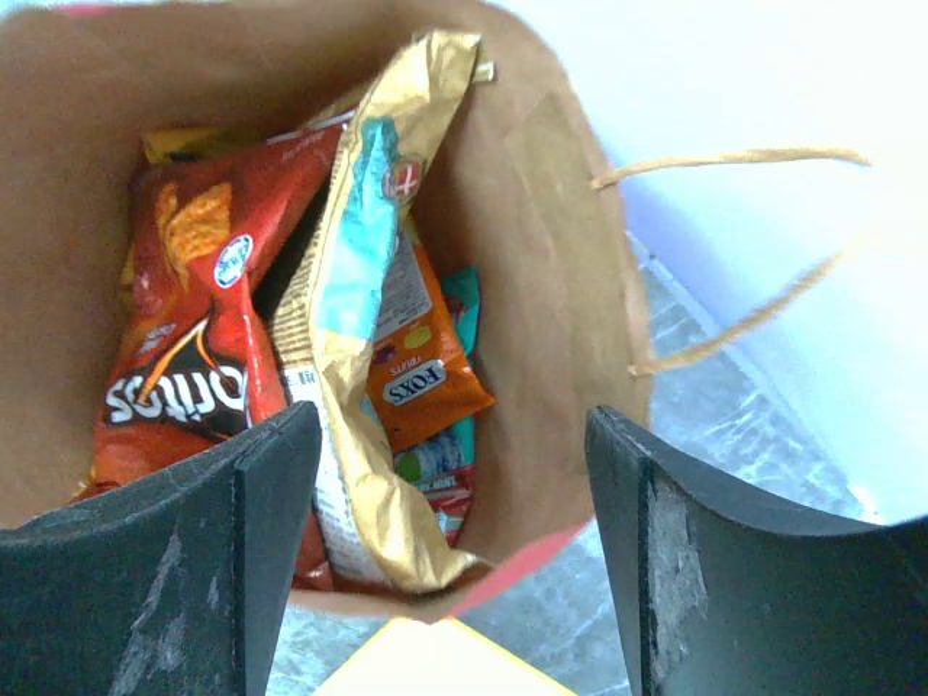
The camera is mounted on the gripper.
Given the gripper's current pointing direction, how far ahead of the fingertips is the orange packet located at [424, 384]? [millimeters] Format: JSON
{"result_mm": 102}

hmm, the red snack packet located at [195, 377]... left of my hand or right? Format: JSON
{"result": "left"}

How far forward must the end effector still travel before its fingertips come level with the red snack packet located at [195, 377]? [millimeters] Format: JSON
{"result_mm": 77}

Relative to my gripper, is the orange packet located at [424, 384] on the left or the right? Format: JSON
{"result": "left"}

